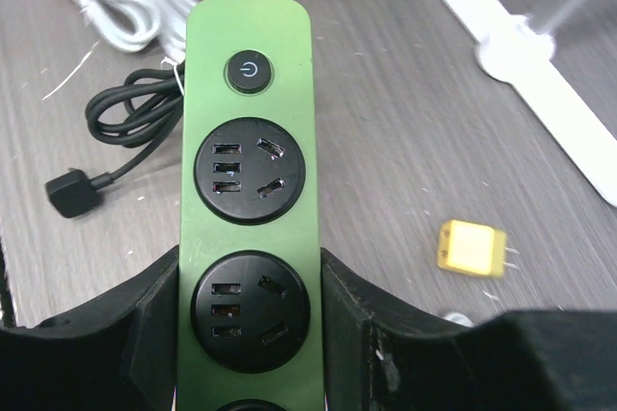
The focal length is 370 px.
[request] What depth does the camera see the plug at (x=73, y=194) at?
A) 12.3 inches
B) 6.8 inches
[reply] A
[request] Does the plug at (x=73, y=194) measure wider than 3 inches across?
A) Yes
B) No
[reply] B
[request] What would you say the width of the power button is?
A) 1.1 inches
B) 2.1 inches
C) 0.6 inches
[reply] C
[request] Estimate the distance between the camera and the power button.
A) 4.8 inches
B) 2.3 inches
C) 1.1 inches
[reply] A
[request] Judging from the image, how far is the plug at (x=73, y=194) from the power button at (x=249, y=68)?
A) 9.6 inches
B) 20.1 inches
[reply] A
